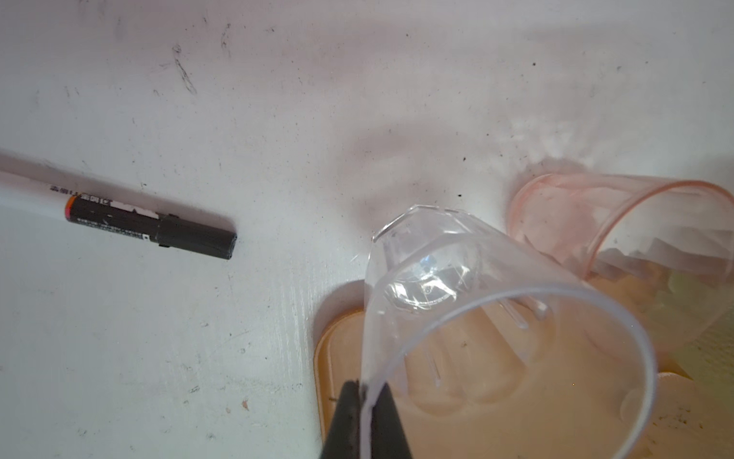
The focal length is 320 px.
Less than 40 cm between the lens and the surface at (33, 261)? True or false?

true

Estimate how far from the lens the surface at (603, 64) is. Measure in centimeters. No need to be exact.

Relative to the camera, the surface at (603, 64) sits at a depth of 18 cm.

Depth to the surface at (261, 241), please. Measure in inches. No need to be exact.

From the viewpoint of this photo, the surface at (261, 241) is 8 in away.

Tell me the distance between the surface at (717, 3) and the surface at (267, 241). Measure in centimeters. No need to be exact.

From the surface at (717, 3) to the surface at (267, 241) it is 28 cm.

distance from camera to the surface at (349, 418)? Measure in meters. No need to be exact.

In camera coordinates, the surface at (349, 418) has a depth of 0.08 m.

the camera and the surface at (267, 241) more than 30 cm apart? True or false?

false

